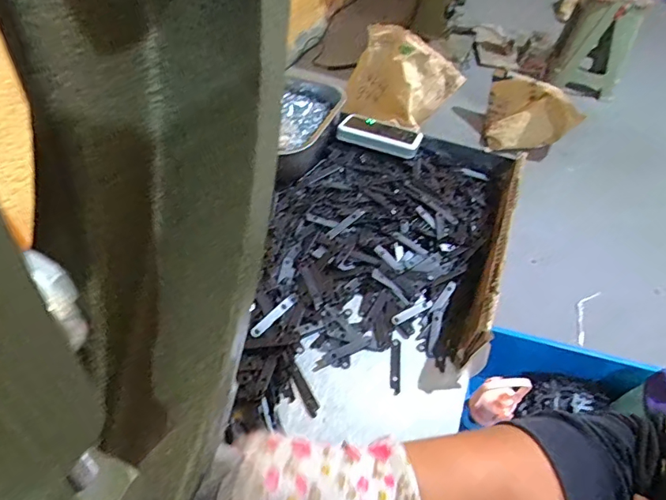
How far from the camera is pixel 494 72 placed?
2243 millimetres

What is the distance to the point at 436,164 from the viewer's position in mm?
613

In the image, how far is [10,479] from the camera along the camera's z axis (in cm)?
7.9

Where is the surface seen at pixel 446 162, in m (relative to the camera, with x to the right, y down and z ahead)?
(0.145, -0.112, 0.625)

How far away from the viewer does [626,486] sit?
286 millimetres

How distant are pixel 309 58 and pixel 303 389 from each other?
8.588 ft

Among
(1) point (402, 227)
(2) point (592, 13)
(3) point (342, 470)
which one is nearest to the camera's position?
(3) point (342, 470)

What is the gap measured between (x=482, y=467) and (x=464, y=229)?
293 mm

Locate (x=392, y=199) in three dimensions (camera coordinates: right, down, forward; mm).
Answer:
(66, -57, 550)

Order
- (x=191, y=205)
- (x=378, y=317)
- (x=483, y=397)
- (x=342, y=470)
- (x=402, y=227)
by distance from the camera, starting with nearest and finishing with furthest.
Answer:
(x=191, y=205) → (x=342, y=470) → (x=378, y=317) → (x=402, y=227) → (x=483, y=397)

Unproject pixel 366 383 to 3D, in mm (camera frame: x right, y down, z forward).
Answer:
(29, 113, 415)

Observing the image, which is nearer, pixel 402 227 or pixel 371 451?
pixel 371 451

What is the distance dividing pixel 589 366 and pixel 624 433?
1.022m

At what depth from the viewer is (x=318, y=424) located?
384 millimetres

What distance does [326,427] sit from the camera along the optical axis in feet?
1.255

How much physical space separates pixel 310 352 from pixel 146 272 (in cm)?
29.8

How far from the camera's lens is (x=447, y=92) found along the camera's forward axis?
1986 mm

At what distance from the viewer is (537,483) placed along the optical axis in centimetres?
28.4

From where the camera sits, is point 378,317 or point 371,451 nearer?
point 371,451

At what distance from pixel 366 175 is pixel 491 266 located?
0.187 meters

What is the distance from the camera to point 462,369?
429mm

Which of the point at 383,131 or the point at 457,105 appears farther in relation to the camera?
the point at 457,105

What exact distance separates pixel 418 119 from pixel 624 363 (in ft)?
3.734
